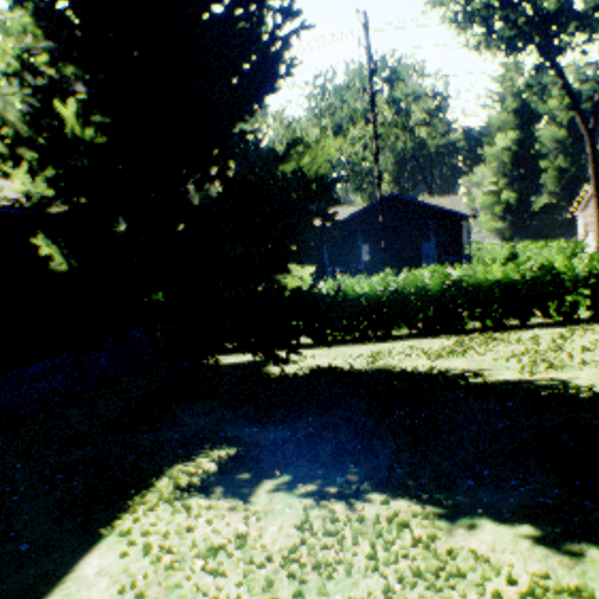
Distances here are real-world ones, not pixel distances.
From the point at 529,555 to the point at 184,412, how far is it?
30.8 ft

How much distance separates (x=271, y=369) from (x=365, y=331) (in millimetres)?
5369

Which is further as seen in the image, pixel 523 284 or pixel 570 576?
pixel 523 284

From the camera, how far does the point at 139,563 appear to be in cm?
706

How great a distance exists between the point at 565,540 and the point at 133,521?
16.3 feet

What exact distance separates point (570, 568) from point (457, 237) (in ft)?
156

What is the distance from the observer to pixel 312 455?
33.3 feet

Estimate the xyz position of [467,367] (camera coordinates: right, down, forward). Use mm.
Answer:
(4093, 1720, 16112)

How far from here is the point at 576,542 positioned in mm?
6323

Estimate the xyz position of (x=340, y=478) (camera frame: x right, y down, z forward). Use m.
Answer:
(0.56, 2.42, 8.89)

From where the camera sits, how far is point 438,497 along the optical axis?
313 inches

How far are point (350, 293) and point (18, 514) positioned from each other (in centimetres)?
1558

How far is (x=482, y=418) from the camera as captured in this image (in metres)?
11.3

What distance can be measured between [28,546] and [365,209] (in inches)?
1624

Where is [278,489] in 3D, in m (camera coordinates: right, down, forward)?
(-0.26, 2.56, 8.90)

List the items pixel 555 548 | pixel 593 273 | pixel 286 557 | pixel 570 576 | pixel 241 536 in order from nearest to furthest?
pixel 570 576 < pixel 555 548 < pixel 286 557 < pixel 241 536 < pixel 593 273

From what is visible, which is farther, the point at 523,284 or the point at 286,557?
the point at 523,284

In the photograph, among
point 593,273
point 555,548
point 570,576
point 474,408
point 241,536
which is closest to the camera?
point 570,576

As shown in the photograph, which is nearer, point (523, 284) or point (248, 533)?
point (248, 533)

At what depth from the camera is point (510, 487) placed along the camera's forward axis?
8.03m

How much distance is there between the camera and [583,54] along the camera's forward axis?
4456 cm

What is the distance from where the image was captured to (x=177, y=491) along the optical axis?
30.4ft

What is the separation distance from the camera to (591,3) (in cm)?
3719
